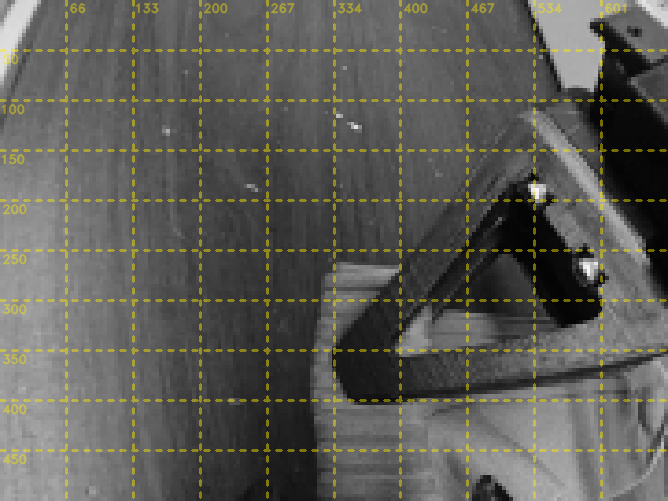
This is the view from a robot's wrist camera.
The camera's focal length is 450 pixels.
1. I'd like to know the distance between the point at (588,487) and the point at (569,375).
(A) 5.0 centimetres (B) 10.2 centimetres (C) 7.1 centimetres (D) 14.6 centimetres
(B)
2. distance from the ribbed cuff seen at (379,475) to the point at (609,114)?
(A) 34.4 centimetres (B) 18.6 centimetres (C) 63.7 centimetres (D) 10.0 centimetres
(D)
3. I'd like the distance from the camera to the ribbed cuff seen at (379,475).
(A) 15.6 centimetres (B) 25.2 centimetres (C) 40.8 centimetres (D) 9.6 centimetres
(D)
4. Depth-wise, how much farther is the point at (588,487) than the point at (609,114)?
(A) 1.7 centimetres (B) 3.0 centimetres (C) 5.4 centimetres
(C)
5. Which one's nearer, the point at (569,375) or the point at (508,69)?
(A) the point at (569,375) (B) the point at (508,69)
(A)
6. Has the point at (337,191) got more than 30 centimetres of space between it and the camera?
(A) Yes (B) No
(B)
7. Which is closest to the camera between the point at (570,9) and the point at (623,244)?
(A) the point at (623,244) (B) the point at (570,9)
(A)
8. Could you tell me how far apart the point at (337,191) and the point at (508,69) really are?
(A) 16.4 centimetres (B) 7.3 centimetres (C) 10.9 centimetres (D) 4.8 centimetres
(A)
